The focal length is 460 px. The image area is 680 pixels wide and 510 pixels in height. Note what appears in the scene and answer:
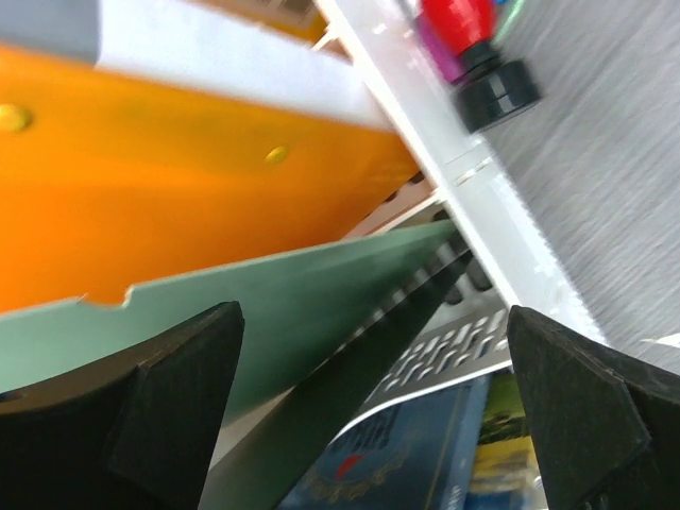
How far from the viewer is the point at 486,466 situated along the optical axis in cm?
23.9

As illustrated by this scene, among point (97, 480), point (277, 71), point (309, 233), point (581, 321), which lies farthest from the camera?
point (309, 233)

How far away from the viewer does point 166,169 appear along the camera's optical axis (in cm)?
16.7

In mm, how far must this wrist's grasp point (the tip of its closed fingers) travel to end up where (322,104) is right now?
83

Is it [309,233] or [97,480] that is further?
[309,233]

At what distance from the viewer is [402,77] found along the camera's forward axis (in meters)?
0.21

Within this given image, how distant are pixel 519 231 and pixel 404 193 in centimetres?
8.3

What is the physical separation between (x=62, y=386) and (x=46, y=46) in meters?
0.08

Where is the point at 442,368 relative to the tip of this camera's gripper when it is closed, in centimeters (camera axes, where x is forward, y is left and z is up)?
(9.6, -4.5, -4.3)

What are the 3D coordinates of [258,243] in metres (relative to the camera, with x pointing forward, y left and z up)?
(0.267, 0.046, 0.006)

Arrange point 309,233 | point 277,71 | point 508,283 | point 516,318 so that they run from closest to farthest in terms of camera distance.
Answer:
point 516,318
point 277,71
point 508,283
point 309,233

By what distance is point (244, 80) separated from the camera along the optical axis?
0.488 ft

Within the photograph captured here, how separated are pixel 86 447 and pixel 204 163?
118mm

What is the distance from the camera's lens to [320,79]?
6.88 inches

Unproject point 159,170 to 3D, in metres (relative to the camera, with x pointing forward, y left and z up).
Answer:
(0.166, 0.062, 0.030)

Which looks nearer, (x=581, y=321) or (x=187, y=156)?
(x=187, y=156)

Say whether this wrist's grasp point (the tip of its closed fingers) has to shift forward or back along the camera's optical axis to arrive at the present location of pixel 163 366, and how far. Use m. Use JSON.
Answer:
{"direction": "back", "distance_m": 0.050}

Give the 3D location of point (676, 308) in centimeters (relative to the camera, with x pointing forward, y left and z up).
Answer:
(23.5, -18.5, -3.0)

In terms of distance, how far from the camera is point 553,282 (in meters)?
0.24

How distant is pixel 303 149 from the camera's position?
195 mm

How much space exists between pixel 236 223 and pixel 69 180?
87 mm

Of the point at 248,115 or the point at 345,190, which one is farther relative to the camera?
the point at 345,190

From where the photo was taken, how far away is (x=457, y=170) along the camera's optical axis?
20.4cm

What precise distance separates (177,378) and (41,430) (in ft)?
0.14

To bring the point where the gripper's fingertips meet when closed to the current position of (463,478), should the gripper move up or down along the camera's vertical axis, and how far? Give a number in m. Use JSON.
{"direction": "down", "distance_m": 0.093}

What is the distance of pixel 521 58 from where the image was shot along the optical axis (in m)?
0.23

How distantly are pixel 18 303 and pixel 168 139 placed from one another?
0.11 metres
